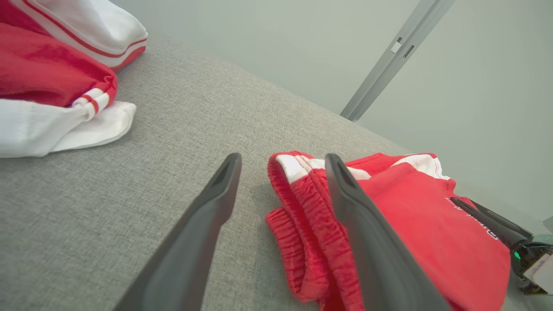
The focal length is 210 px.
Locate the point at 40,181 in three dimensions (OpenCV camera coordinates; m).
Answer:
(-0.133, 0.018, 0.111)

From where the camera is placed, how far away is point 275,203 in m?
0.164

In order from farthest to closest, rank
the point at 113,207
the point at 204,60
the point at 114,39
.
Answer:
1. the point at 204,60
2. the point at 114,39
3. the point at 113,207

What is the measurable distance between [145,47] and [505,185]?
105.3 cm

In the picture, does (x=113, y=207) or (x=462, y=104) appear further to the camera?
(x=462, y=104)

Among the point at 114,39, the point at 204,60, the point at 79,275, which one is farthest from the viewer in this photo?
the point at 204,60

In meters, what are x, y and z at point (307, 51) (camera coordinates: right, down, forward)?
(0.082, -0.260, 0.561)

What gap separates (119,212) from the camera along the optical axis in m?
0.118

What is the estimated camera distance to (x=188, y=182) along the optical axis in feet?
0.483

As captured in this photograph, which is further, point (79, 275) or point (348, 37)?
point (348, 37)

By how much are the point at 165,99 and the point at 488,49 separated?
2.301 ft

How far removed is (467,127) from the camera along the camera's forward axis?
1.952ft

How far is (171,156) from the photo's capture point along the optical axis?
156 mm

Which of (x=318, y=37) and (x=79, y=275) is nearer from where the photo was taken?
(x=79, y=275)

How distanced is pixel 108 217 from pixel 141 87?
5.10 inches

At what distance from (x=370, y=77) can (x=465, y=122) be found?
12.09 inches

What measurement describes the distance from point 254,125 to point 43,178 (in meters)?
0.160

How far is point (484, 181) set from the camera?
0.685 metres

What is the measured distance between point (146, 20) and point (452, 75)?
817 mm

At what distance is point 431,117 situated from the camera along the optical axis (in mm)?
603

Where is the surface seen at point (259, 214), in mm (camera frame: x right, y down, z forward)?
(-13, 47, 152)

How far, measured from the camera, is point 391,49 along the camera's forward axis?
1.746 feet

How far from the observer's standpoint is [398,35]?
51.2cm
